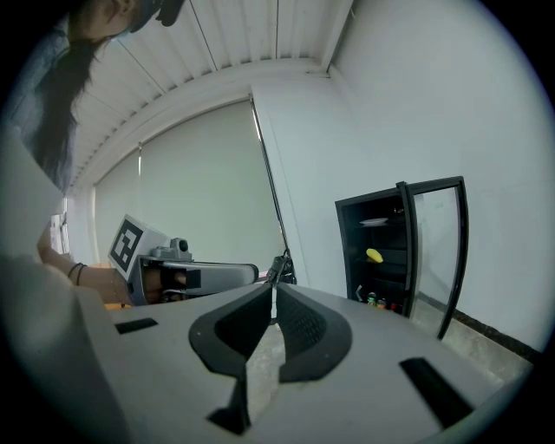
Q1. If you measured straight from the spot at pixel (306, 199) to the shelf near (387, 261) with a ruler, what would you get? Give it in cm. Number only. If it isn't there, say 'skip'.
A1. 79.2

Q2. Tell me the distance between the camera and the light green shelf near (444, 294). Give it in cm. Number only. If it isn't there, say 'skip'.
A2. skip

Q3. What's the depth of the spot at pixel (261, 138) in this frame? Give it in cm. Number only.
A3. 125.7

